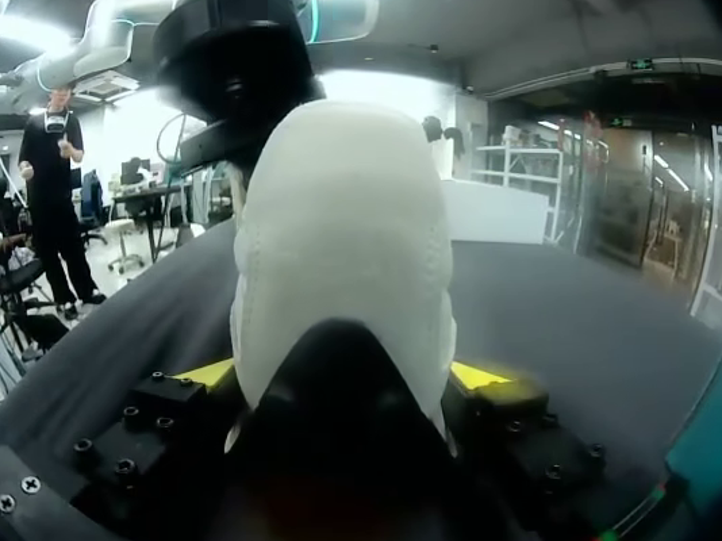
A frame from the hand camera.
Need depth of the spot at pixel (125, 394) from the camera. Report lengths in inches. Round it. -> about 4 in
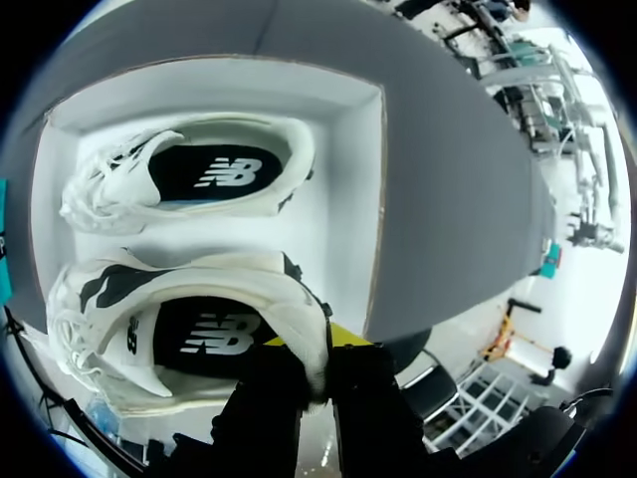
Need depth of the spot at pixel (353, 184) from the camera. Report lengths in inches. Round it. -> about 8 in
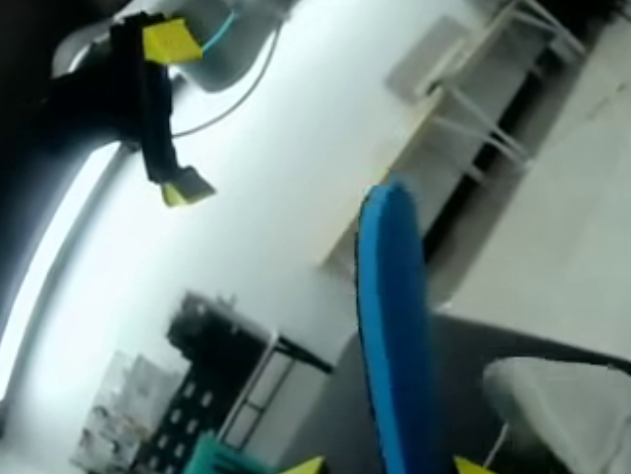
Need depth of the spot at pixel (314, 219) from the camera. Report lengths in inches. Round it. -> about 120 in
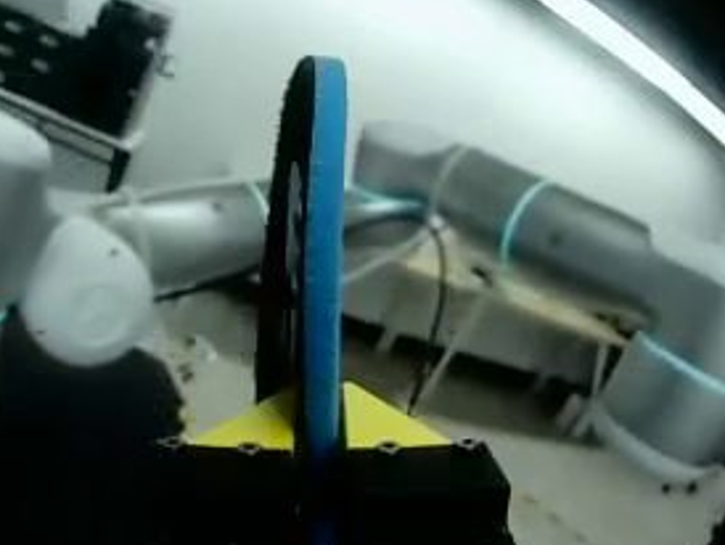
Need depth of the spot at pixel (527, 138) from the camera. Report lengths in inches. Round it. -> about 137 in
